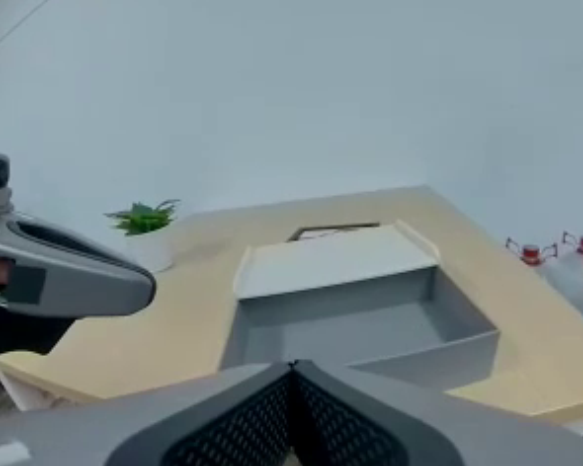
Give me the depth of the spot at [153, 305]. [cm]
49.8 cm

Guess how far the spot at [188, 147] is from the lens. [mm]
1230 mm

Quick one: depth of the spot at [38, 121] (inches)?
54.6 in

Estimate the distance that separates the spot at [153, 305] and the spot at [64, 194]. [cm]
149.5 cm

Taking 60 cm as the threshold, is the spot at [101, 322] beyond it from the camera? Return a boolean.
False

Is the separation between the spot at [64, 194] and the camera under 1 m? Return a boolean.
False

